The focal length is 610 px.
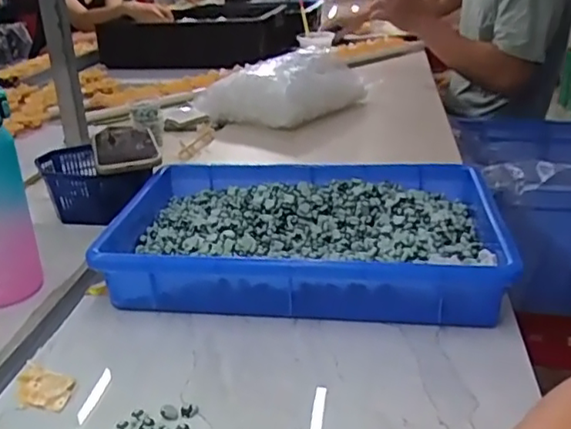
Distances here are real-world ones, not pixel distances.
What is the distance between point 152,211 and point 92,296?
141mm

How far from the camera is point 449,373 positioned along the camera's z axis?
48.2 cm

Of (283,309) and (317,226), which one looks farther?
(317,226)

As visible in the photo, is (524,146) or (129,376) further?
(524,146)

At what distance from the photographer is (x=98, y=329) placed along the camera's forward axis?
53.6cm

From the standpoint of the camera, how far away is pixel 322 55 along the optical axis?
1.226 m

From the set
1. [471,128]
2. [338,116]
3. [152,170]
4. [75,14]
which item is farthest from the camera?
[75,14]

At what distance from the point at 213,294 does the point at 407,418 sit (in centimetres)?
19.9

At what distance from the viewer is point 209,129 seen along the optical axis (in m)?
1.114

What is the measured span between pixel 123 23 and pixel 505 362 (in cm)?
148.6

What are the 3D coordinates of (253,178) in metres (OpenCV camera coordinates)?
(-0.039, -0.043, 0.728)

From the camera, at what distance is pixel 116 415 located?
435 mm

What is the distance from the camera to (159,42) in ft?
5.531

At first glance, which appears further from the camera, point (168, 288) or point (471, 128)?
point (471, 128)

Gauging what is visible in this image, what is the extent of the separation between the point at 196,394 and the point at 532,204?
0.710 metres

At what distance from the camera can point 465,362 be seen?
0.493 metres

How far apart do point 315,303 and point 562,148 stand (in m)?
1.035

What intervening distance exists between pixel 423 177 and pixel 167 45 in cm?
117.5

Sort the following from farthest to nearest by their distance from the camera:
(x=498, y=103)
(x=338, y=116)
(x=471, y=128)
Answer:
(x=498, y=103)
(x=471, y=128)
(x=338, y=116)

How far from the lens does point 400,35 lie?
1.734 meters

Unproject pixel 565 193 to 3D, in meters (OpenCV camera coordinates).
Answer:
(0.427, -0.032, 0.967)

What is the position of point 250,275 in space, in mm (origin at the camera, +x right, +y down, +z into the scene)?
(-30, 52, 523)

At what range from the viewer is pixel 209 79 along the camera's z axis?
1424 mm
